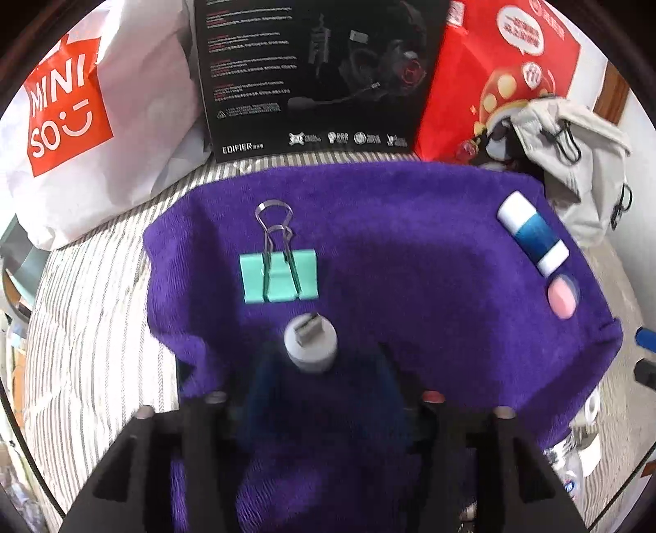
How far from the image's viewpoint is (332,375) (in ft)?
0.40

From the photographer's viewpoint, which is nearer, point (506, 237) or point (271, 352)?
point (271, 352)

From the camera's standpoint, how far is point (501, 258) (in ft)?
0.56

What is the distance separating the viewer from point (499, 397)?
11.5 cm

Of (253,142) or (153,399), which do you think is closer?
(153,399)

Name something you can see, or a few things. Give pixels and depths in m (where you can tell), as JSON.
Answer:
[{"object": "purple towel", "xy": [410, 254], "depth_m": 0.163}, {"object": "small USB adapter", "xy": [309, 328], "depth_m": 0.104}, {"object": "white bag", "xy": [82, 135]}, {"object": "green binder clip", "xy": [281, 276], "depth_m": 0.134}]

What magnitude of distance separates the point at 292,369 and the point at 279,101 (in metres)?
0.21

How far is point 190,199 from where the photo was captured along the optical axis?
13.6 centimetres

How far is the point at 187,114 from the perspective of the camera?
6.04 inches

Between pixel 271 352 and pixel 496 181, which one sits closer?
pixel 271 352

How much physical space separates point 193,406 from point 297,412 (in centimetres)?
5.7

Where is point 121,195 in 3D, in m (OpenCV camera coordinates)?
(-0.168, -0.074, 0.148)

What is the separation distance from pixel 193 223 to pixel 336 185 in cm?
9.6

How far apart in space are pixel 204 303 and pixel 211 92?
17.5 cm

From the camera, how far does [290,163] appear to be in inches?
8.55

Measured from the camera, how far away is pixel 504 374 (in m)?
0.12

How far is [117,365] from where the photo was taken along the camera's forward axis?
4.55 inches

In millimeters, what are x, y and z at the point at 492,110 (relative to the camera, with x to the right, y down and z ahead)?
(173, -179, 168)
